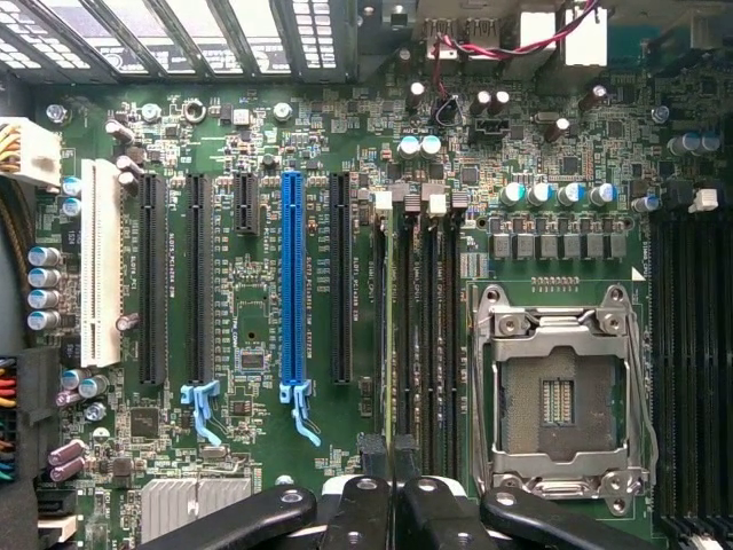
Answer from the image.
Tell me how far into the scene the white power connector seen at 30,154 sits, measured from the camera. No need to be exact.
Roughly 7 inches.

